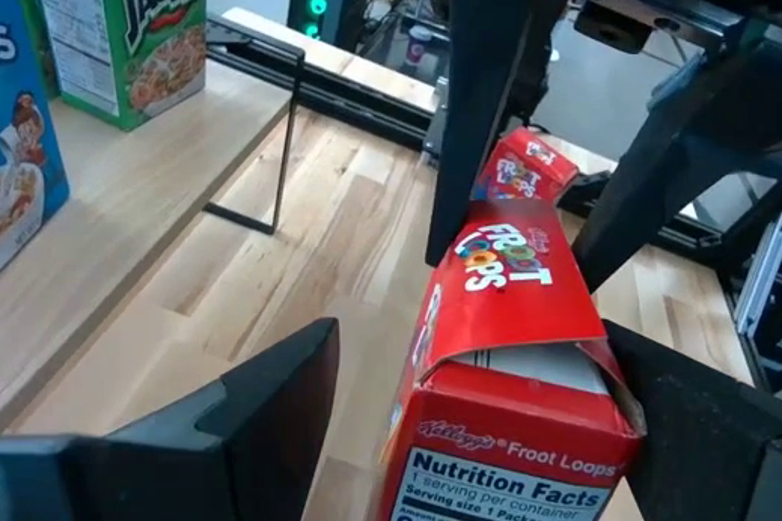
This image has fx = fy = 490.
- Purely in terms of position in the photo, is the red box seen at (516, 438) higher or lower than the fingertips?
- lower
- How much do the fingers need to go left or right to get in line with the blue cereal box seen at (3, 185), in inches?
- 6.8 inches to the left
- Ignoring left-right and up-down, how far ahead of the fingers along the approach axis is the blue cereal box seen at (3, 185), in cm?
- 8.8 centimeters
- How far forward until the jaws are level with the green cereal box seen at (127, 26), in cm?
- 16.8 centimeters
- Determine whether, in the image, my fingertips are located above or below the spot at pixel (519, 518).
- above
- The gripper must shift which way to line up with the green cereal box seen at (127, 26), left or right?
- left
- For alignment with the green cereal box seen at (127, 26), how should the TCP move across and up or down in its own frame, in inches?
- 6.2 inches to the left, 3.2 inches up
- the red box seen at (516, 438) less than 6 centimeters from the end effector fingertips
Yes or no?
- yes
